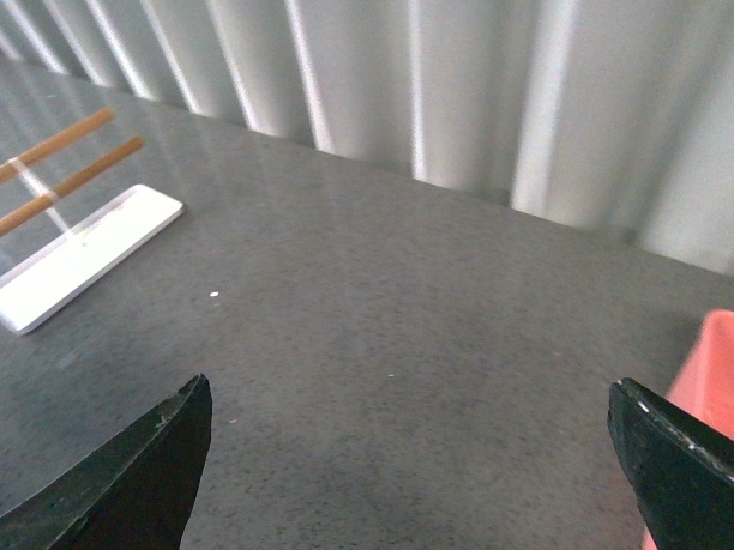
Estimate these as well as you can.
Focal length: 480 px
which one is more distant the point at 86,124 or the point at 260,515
The point at 86,124 lies farther out.
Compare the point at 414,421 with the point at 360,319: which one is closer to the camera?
I'd say the point at 414,421.
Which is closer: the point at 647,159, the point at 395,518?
the point at 395,518
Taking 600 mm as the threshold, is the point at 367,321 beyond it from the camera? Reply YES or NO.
NO
